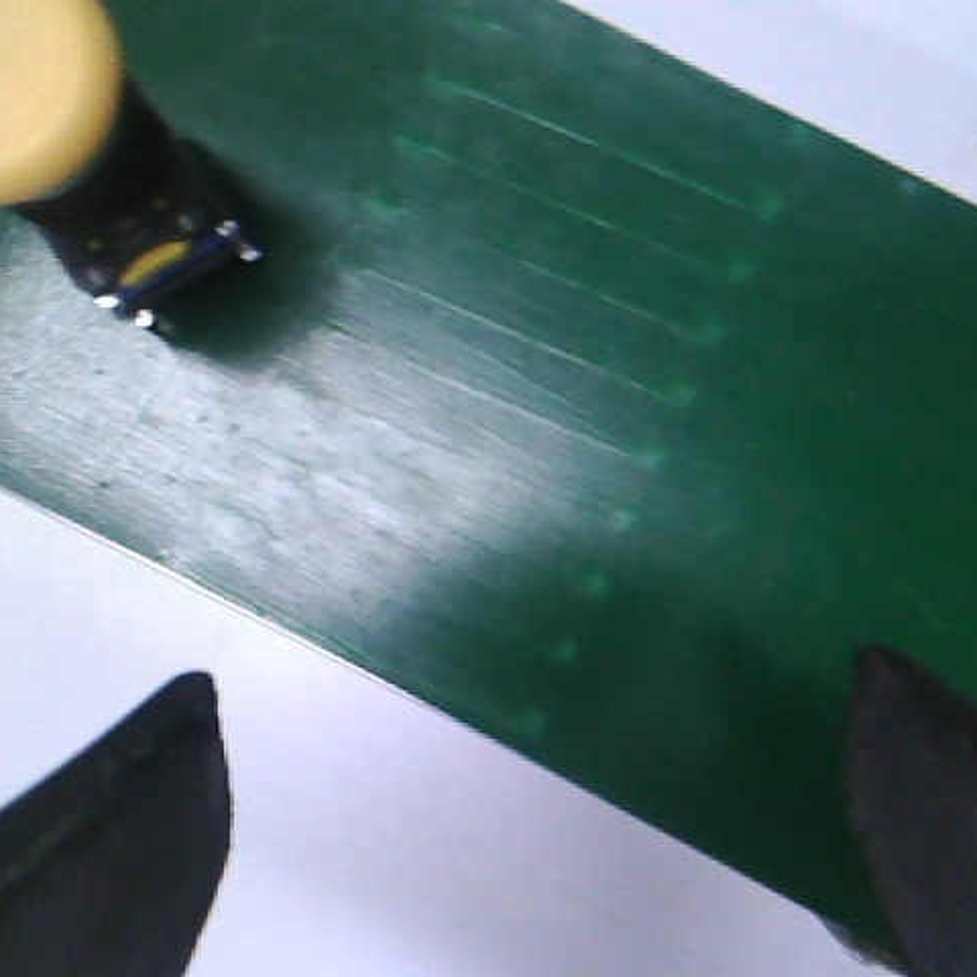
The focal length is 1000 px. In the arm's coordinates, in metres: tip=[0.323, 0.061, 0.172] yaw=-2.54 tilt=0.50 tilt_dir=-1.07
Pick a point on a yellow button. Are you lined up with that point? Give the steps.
Yellow button: pixel (1, 90)
Going straight down, the gripper lands at: (526, 685)
Gap right in the picture ≈ -0.071 m
Gap up in the picture ≈ 0.085 m
Picture right, in the arm's axes = (cos(yaw), sin(yaw)) = (cos(-2.54), sin(-2.54)) = (-0.824, -0.566)
Picture up, in the arm's axes = (-sin(yaw), cos(yaw)) = (0.566, -0.824)
Move = gap right * picture right + gap up * picture up = -0.071 * (-0.824, -0.566) + 0.085 * (0.566, -0.824) = (0.107, -0.030) m
Target = tip + move = (0.323, 0.061) + (0.107, -0.030) = (0.430, 0.031) m
Distance to move = sqrt(0.107^2 + (-0.030)^2) = 0.111 m
Lined up (within 0.02 m)? 0.111 >= 0.02, so no
